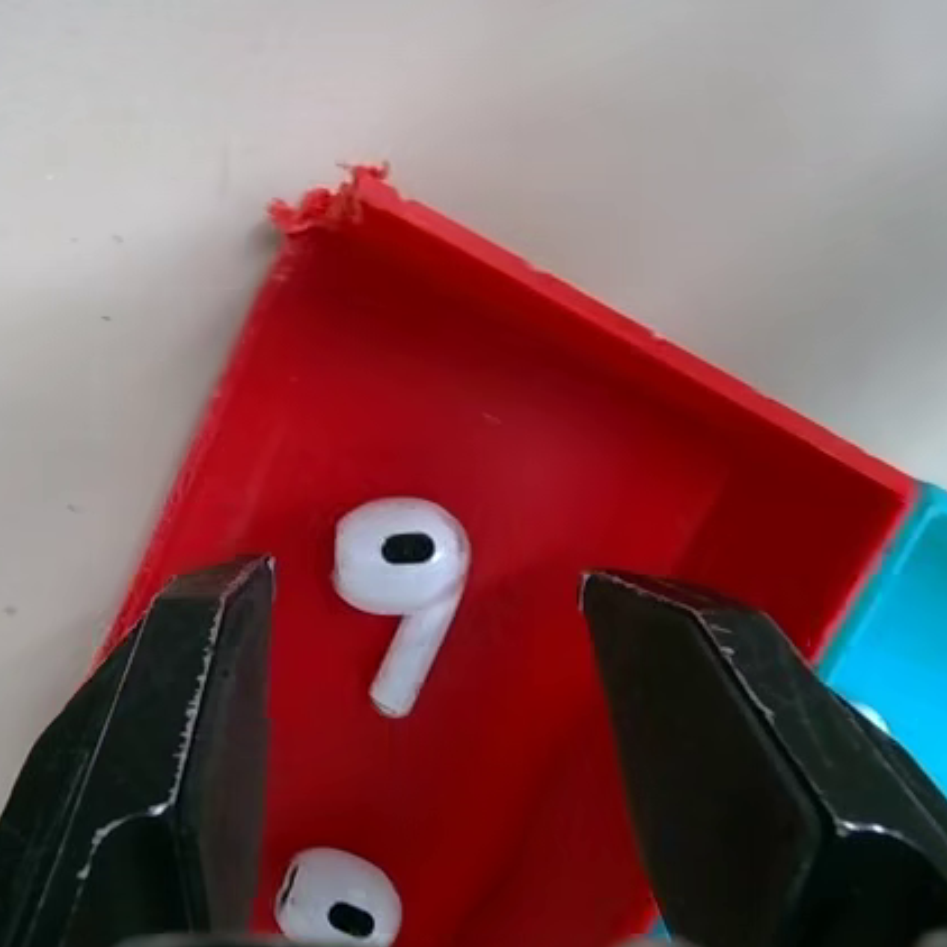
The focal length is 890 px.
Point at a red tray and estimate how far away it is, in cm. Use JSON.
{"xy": [411, 364], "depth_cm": 11.2}
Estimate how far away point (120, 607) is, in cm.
11.6
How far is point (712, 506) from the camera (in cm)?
12.3
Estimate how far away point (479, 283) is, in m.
0.096
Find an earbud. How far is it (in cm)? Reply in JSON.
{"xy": [402, 550], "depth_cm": 11.3}
